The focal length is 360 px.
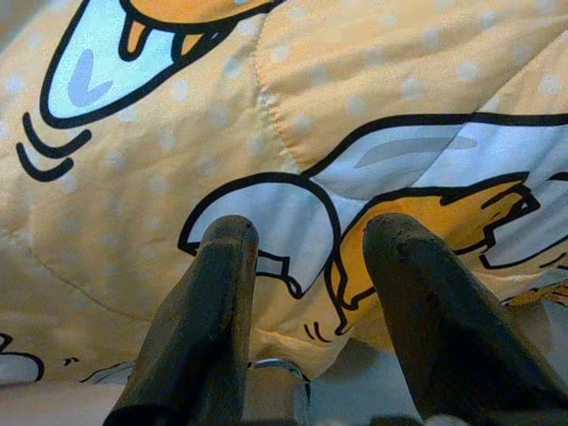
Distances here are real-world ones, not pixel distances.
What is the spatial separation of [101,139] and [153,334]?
0.568 ft

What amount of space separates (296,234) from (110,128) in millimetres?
132

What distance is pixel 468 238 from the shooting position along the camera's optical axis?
0.897ft

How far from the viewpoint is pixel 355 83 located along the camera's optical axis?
19.5cm

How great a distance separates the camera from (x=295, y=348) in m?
0.39

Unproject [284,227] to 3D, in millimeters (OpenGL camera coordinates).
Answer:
(4, -8, -239)

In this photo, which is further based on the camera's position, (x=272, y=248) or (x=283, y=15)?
(x=272, y=248)

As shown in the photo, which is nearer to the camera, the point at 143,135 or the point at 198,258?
the point at 198,258

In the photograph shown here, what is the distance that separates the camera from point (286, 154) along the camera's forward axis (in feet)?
0.68

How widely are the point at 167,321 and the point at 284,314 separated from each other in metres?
0.29

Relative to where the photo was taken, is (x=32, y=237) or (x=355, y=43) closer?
(x=355, y=43)

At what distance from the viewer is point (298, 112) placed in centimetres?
20.0

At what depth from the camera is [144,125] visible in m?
0.20

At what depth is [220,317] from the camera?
6.2 centimetres

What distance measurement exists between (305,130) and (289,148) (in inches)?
0.55

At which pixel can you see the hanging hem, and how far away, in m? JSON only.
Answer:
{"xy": [293, 159], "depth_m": 0.210}

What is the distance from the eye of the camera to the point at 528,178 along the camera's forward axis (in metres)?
0.22

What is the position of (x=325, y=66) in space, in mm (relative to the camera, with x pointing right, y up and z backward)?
(26, 83, -195)
